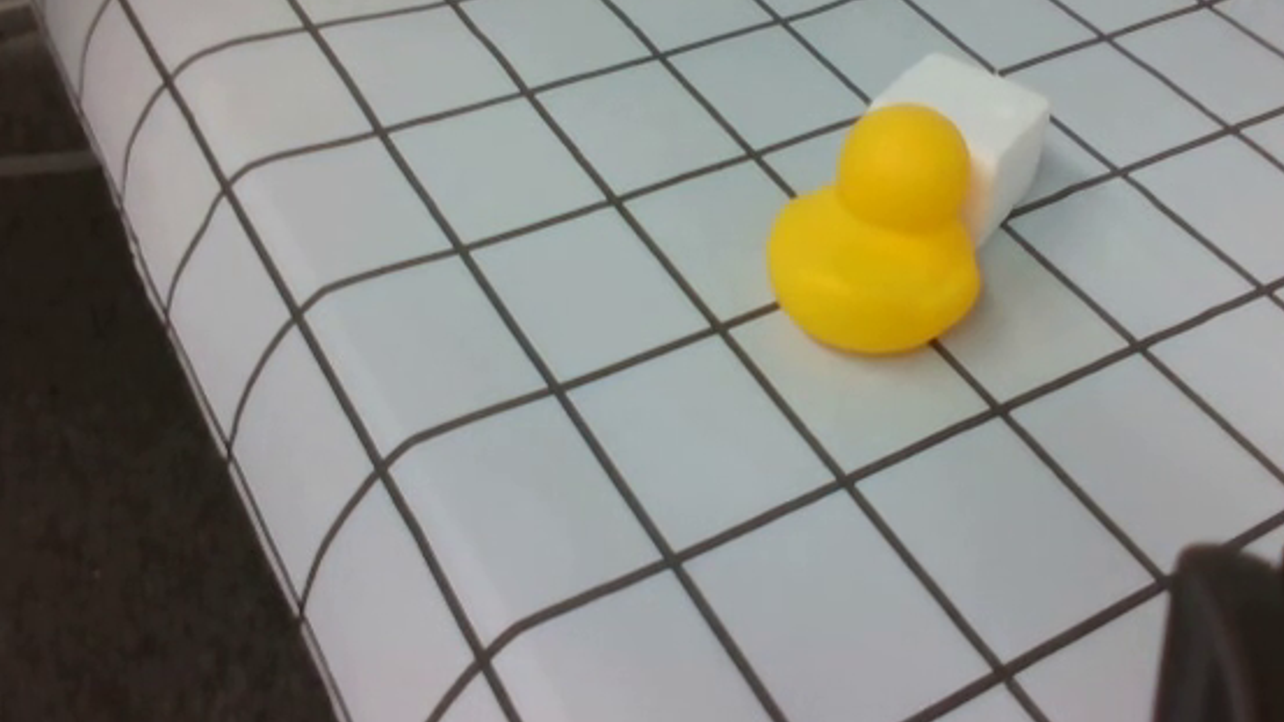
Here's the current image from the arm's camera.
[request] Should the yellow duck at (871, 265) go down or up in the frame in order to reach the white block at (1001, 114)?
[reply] up
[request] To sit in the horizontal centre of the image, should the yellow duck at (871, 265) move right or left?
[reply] left
